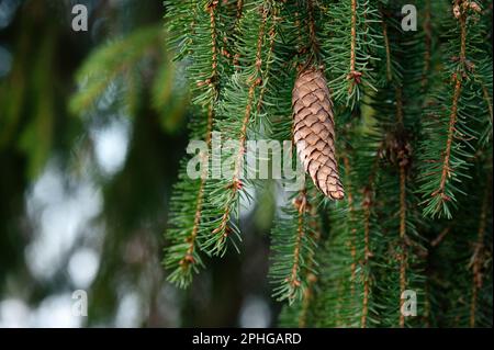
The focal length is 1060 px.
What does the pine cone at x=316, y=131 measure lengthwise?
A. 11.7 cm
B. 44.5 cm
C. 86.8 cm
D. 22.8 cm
A.
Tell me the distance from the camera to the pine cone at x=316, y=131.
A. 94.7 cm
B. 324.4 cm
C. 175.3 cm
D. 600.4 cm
A.
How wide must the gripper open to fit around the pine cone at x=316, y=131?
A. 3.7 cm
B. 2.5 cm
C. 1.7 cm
A.
